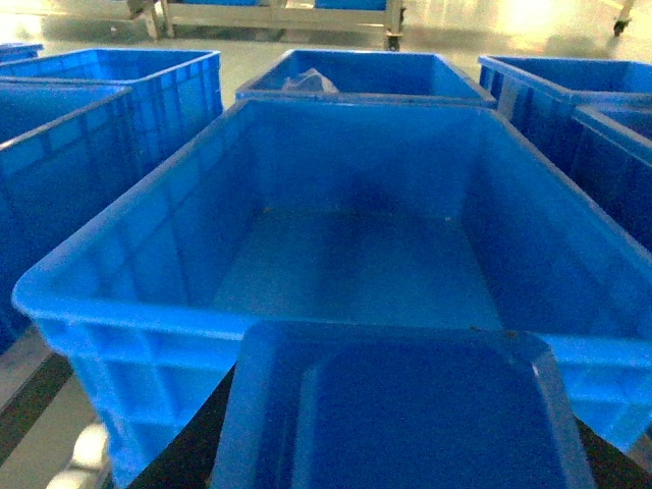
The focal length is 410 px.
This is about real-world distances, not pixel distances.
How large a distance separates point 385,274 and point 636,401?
0.315 metres

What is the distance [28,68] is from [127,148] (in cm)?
40.4

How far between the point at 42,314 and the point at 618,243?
298mm

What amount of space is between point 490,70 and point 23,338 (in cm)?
89.3

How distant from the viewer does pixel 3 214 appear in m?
0.353

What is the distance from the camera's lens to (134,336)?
178mm

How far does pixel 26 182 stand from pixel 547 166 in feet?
1.528

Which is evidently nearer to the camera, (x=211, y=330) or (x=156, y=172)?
(x=211, y=330)

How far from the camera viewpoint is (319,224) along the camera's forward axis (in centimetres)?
56.2

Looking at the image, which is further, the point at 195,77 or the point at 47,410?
the point at 195,77

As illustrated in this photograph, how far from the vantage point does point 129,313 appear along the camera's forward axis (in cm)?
16.8

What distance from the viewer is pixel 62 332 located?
18.4cm

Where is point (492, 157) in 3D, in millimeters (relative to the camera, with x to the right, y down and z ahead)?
(177, -107, 461)

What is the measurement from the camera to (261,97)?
525 millimetres

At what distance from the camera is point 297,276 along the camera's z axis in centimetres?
47.2

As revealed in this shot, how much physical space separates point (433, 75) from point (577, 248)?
72.2 centimetres

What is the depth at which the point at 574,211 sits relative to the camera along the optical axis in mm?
285

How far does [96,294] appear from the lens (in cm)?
22.2

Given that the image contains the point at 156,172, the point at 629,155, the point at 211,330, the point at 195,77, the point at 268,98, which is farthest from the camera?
the point at 195,77

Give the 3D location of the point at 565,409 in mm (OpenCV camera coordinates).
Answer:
(35, 24, 63)

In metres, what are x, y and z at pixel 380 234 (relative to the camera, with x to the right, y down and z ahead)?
(0.060, -0.023, 0.542)

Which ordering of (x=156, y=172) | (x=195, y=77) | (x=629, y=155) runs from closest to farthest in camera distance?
(x=156, y=172) → (x=629, y=155) → (x=195, y=77)

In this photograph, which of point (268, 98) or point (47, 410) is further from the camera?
point (268, 98)
